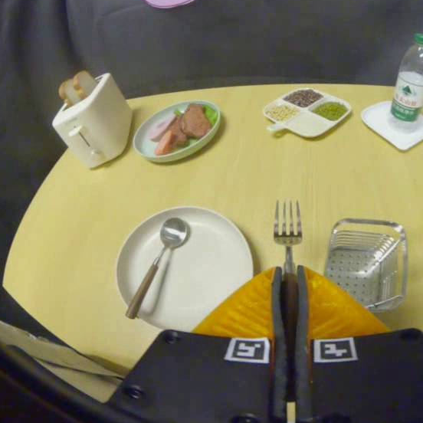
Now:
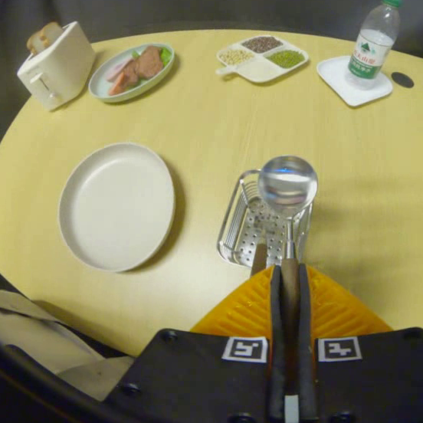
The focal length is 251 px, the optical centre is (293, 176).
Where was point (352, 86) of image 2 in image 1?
[398, 131]
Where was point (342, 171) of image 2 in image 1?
[408, 213]
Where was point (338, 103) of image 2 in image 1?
[389, 149]
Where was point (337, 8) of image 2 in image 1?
[364, 52]
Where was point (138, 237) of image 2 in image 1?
[214, 298]
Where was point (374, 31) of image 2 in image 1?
[411, 72]
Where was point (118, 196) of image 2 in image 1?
[186, 257]
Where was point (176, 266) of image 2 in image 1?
hidden
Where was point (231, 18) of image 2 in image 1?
[263, 74]
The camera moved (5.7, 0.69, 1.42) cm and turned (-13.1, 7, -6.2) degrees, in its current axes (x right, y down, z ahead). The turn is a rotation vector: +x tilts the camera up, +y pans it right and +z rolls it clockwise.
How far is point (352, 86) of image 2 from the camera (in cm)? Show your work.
In image 1: (398, 131)
Lens distortion: too large to triangulate
Depth by eye ~ 45.1 cm
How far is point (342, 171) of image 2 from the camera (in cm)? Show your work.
In image 1: (408, 213)
Lens distortion: too large to triangulate
Depth by eye ~ 37.0 cm
